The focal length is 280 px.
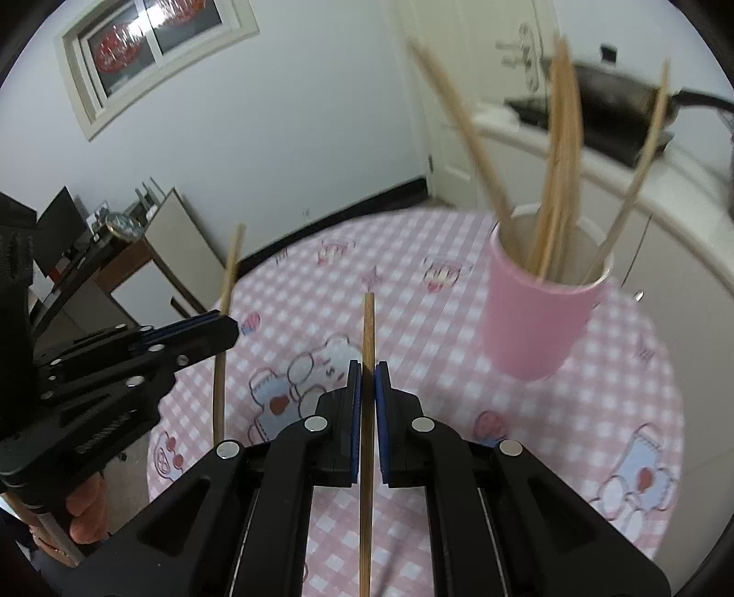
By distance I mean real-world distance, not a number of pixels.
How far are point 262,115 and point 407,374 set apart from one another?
1.435 meters

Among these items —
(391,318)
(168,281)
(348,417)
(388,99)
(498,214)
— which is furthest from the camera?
(388,99)

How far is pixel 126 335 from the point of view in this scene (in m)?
0.110

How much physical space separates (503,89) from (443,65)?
36.5 cm

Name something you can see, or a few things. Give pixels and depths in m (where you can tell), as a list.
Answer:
- single chopstick [368, 330]
- pink cup [536, 317]: 0.139 m
- bench [428, 306]: 0.269 m

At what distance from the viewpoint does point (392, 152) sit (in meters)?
1.520

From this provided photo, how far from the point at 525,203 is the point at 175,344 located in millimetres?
530

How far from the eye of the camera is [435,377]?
0.220 m

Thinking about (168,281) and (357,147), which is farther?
(357,147)

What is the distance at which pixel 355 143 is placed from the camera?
141.0 cm

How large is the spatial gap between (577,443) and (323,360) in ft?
0.757

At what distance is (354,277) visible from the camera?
32.2 cm

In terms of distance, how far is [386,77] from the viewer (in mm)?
1197

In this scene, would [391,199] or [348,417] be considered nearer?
[348,417]

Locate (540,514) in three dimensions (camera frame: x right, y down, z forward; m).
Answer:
(0.039, 0.048, 0.041)

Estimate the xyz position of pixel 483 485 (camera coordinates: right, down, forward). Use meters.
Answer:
(0.033, 0.052, 0.062)

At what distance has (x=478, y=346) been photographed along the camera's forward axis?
22.6 cm

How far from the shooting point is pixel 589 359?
18.3 cm
